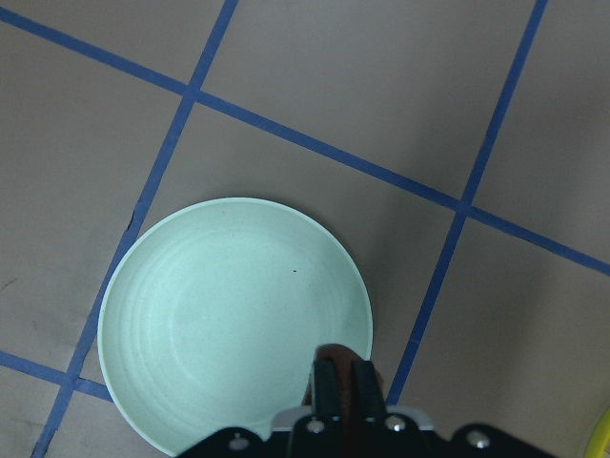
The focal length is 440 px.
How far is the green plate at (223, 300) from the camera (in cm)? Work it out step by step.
Actual size: about 19.8 cm
Edges: (117, 404), (331, 236)
Size in pixels = sqrt((331 - 117)^2 + (404 - 236)^2) = 272 px
Distance = focal length * actual size / size in pixels = 440 * 19.8 / 272 = 32.0 cm
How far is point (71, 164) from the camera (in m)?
0.34
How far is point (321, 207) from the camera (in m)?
0.36
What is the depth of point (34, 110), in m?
0.34
